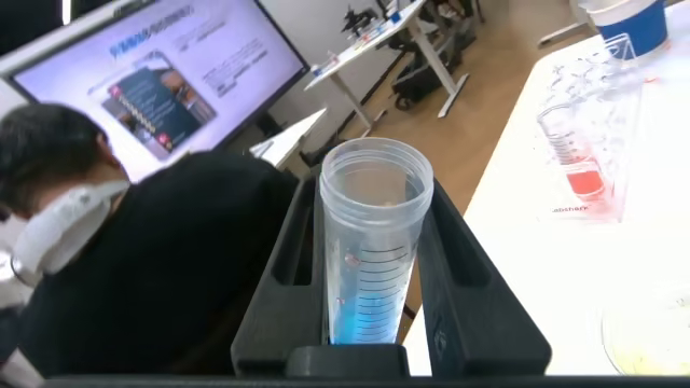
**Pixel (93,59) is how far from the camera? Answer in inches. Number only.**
92.7

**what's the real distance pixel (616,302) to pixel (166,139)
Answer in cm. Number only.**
277.1

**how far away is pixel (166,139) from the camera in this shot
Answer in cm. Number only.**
256.1

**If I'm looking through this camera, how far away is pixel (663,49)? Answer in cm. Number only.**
45.6

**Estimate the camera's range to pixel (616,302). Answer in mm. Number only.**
278

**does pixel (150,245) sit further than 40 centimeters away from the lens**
yep

